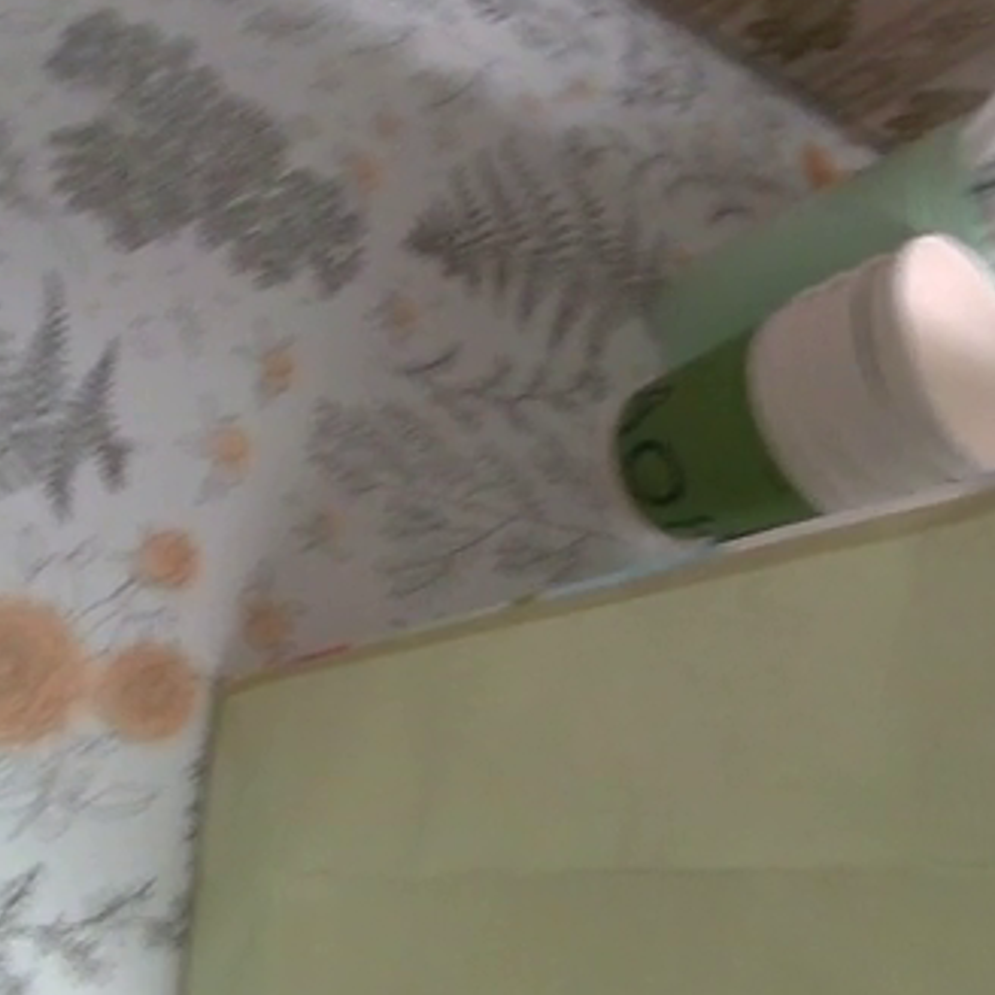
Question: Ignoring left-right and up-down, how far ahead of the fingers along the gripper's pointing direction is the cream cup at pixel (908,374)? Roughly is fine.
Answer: Approximately 10 inches

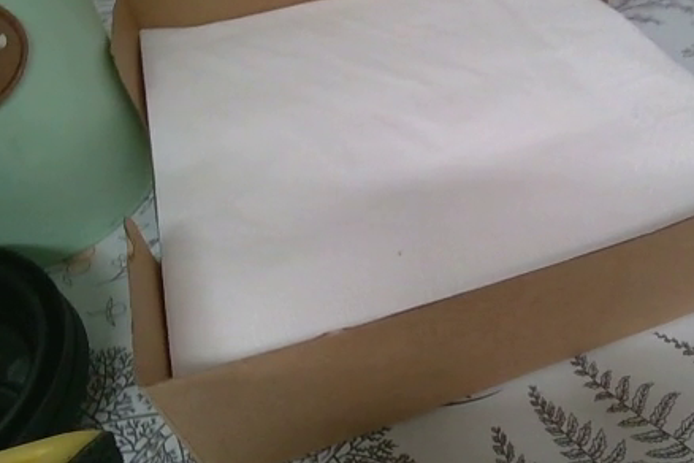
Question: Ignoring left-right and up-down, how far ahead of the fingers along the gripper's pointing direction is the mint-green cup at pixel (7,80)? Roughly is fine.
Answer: Approximately 5 inches

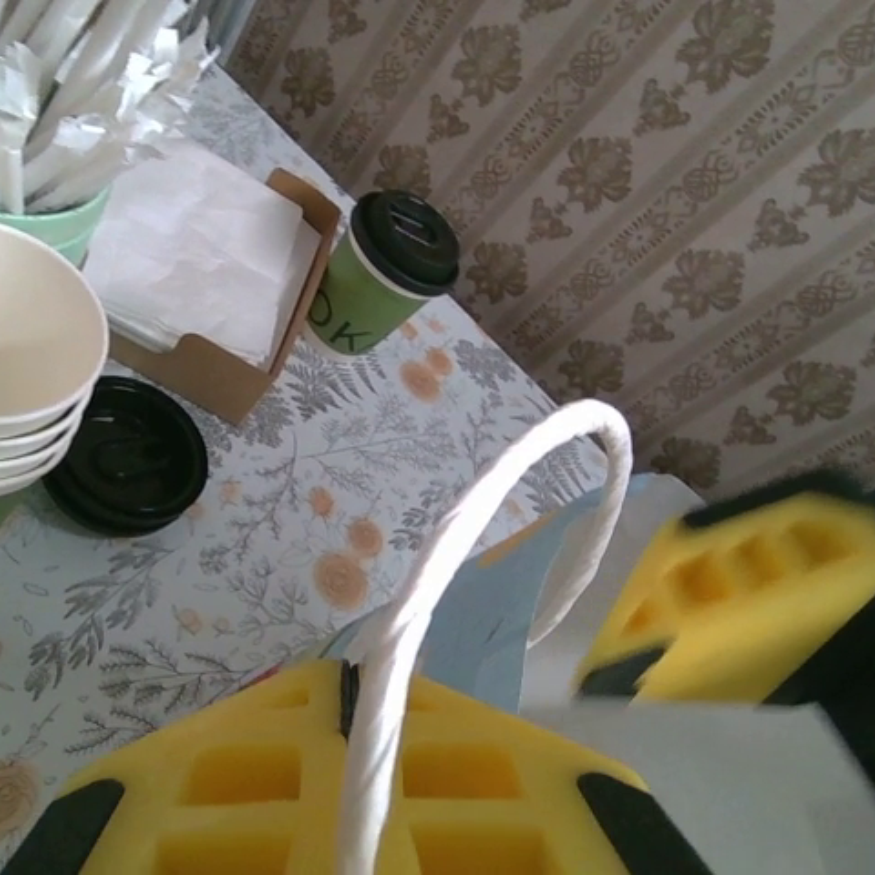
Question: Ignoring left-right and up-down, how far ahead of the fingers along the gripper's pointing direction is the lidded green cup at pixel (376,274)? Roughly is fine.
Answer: Approximately 16 inches

